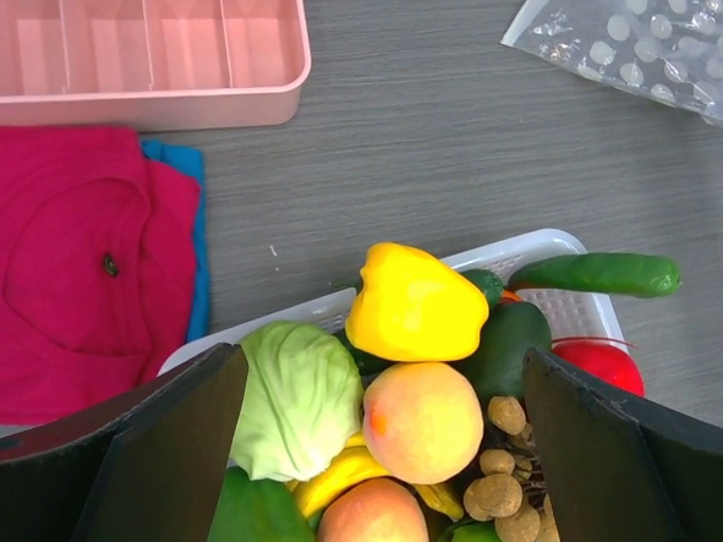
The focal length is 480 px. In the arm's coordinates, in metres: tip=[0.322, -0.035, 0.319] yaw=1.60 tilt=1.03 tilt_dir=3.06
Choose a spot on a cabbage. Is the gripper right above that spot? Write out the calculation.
Cabbage: at (302, 388)
Where the gripper would land: (338, 359)
Offset right in the image ~ -0.021 m
Offset up in the image ~ -0.016 m
Image right, in the arm's axes = (cos(yaw), sin(yaw)) = (cos(1.60), sin(1.60)) = (-0.029, 1.000)
Image up, in the arm's axes = (-sin(yaw), cos(yaw)) = (-1.000, -0.029)
Move = offset right * image right + offset up * image up = -0.021 * (-0.029, 1.000) + (-0.016) * (-1.000, -0.029) = (0.017, -0.021) m
New position = tip + move = (0.322, -0.035) + (0.017, -0.021) = (0.339, -0.056) m
Length of the move = sqrt(0.017**2 + (-0.021)**2) = 0.027 m
Lined up (within 0.02 m)? 0.027 >= 0.02, so no
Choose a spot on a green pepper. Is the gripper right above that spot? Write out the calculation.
Green pepper: at (626, 274)
Where the gripper would land: (338, 359)
Offset right in the image ~ 0.205 m
Offset up in the image ~ 0.060 m
Image right, in the arm's axes = (cos(yaw), sin(yaw)) = (cos(1.60), sin(1.60)) = (-0.029, 1.000)
Image up, in the arm's axes = (-sin(yaw), cos(yaw)) = (-1.000, -0.029)
Move = offset right * image right + offset up * image up = 0.205 * (-0.029, 1.000) + 0.060 * (-1.000, -0.029) = (-0.066, 0.203) m
New position = tip + move = (0.322, -0.035) + (-0.066, 0.203) = (0.256, 0.168) m
Length of the move = sqrt((-0.066)**2 + 0.203**2) = 0.213 m
Lined up (within 0.02 m)? 0.213 >= 0.02, so no
